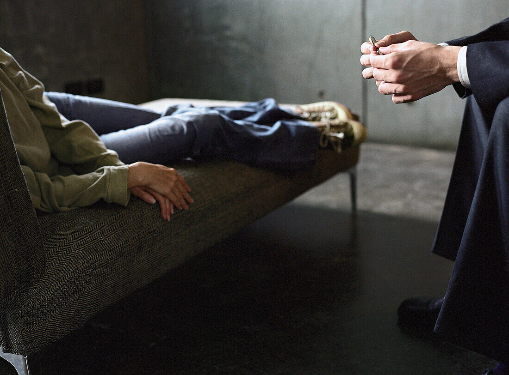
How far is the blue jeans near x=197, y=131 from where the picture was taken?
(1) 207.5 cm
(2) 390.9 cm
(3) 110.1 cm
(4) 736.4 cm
1
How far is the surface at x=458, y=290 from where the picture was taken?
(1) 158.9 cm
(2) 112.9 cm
1
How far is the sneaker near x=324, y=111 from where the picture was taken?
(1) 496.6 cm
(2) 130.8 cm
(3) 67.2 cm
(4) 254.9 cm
4
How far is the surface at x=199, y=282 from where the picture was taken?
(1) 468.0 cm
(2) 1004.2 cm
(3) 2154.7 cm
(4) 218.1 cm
4
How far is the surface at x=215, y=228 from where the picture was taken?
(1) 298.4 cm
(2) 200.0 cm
2
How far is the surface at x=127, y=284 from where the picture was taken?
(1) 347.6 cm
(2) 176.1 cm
2
